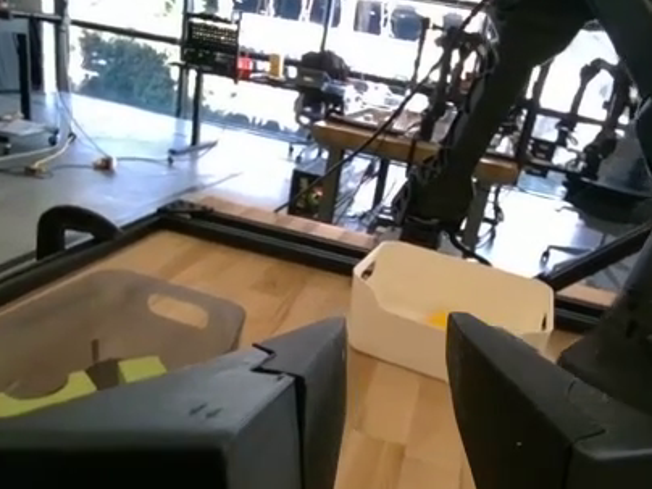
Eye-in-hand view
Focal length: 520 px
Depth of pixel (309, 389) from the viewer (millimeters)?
70 mm
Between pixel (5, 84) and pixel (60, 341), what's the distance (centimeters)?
404.0 cm
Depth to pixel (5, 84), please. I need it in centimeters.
370.4 cm
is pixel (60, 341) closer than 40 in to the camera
yes
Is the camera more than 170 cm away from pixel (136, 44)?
yes
